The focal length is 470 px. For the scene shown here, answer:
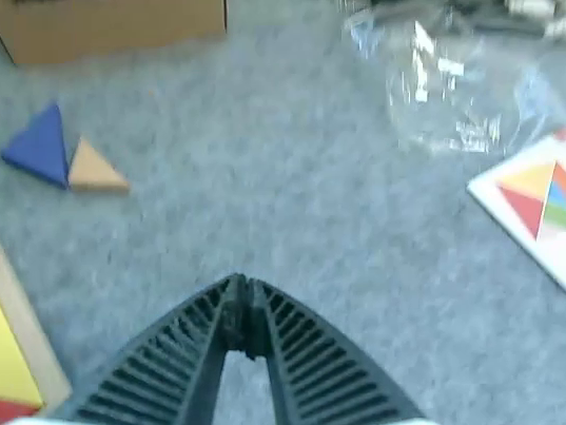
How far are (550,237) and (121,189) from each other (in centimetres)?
24.5

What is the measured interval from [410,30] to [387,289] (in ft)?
0.687

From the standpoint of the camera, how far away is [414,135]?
0.305 meters

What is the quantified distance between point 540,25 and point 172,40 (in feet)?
0.921

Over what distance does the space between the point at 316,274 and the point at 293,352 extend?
0.155m

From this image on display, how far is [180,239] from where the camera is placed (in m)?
0.260

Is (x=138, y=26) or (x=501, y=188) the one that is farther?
(x=138, y=26)

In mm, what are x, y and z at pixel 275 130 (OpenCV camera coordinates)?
(-5, -52, 300)

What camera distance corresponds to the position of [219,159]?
0.939 ft

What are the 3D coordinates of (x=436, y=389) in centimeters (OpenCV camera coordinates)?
(7.3, 8.4, 22.9)

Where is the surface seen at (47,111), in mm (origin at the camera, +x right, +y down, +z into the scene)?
(-143, -62, 287)

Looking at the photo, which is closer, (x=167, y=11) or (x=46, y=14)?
(x=46, y=14)

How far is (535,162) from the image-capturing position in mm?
300

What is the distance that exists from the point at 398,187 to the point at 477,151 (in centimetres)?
6.1

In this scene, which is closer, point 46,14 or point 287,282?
point 287,282

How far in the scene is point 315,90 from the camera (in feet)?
1.047

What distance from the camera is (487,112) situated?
0.318 m

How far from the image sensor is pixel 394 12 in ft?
1.194

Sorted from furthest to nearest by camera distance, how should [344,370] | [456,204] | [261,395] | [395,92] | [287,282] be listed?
[395,92] → [456,204] → [287,282] → [261,395] → [344,370]

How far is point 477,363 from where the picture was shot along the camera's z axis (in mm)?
236

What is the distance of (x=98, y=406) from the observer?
8.1 centimetres

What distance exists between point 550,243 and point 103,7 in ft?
1.014

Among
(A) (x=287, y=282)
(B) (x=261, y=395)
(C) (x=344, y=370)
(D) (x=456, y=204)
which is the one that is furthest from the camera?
(D) (x=456, y=204)
